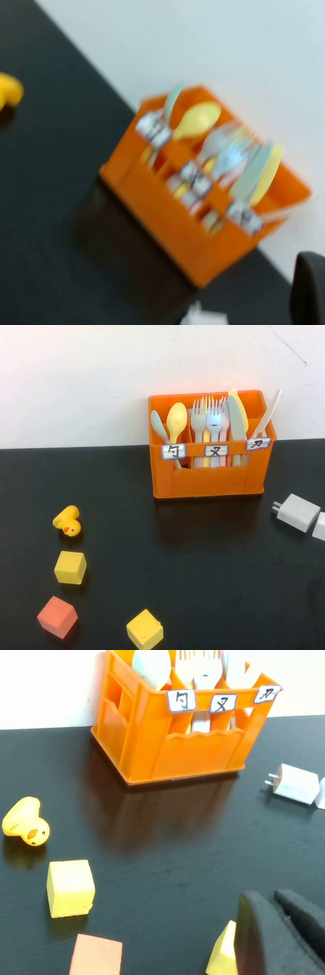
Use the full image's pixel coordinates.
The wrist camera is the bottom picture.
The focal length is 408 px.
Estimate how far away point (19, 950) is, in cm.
33.8
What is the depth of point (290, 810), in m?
0.57
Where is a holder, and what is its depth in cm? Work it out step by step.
Location: (194, 744)
Edge pixels: (97, 711), (255, 739)
Size in pixels = √((255 - 97)² + (739 - 711)²) = 160 px
Real size ≈ 22.2 cm
Distance = focal length · real size / size in pixels = 408 · 22.2 / 160 = 56.6 cm
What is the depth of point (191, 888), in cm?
42.4
